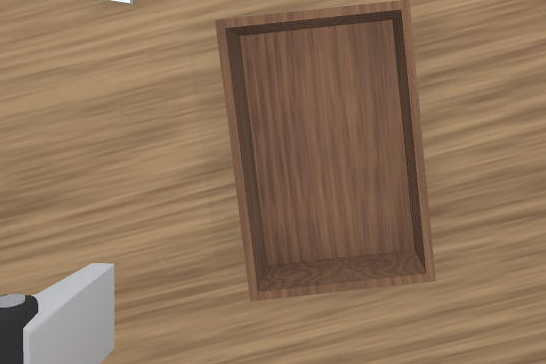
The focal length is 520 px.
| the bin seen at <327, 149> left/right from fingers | 0.5 inches to the left |
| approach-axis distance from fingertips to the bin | 10.9 inches |
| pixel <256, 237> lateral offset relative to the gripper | 2.4 inches to the left |
